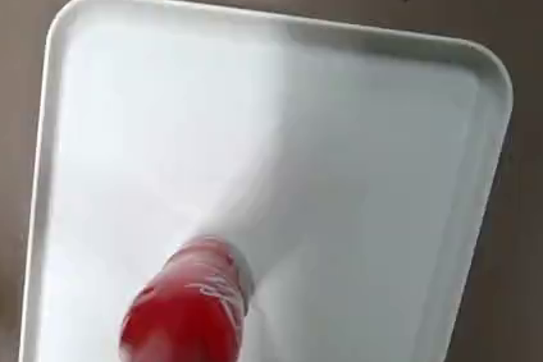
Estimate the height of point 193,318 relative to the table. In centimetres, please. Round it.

13 centimeters

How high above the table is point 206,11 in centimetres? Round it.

0 centimeters

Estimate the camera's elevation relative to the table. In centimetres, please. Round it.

31 centimeters

